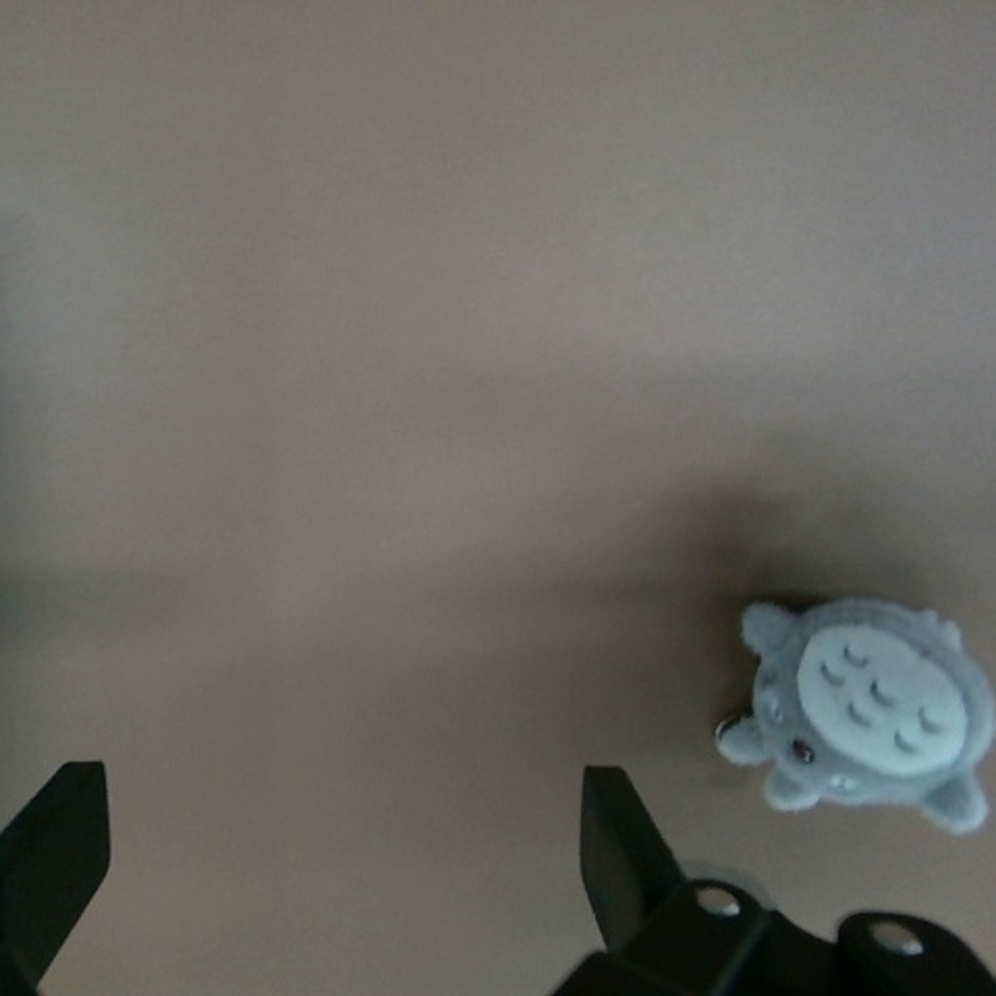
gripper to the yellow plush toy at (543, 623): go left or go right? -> Can't see any yellow plush toy
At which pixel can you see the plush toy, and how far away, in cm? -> (860, 710), 34.2 centimetres
